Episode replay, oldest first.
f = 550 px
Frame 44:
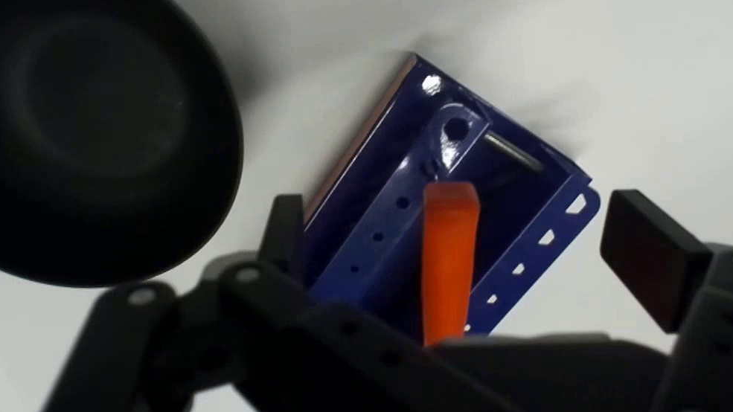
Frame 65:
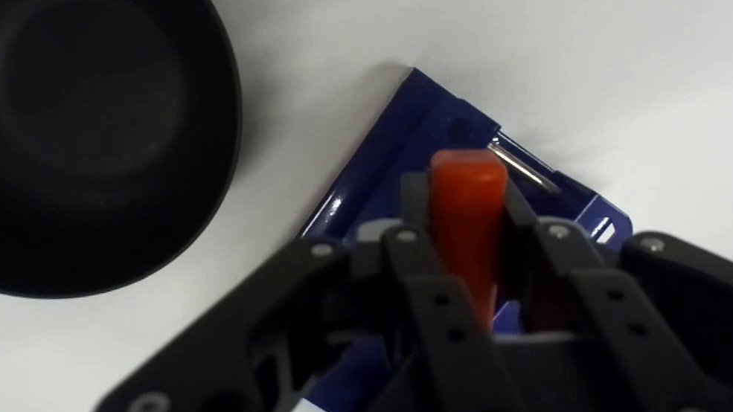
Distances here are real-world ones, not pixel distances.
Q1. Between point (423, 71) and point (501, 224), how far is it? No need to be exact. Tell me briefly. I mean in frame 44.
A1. Approximately 99mm.

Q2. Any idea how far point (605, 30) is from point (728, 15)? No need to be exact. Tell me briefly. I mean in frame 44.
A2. Approximately 67mm.

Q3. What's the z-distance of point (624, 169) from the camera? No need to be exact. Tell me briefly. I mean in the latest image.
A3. Somewhere near 289mm.

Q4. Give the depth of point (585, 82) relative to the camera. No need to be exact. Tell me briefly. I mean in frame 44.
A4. Maybe 316mm.

